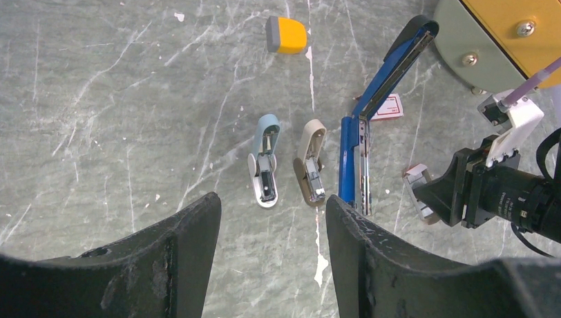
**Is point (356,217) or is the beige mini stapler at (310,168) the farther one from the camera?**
The beige mini stapler at (310,168).

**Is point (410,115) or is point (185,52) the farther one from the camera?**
Point (410,115).

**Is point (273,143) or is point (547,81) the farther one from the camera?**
Point (547,81).

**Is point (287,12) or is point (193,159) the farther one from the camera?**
Point (287,12).

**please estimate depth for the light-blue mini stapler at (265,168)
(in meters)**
Approximately 0.352 m.

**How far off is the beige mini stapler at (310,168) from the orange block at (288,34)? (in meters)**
Approximately 0.180 m.

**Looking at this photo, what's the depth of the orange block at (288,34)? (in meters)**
Approximately 0.397 m.

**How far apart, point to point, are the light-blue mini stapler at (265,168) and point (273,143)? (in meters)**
Approximately 0.033 m.

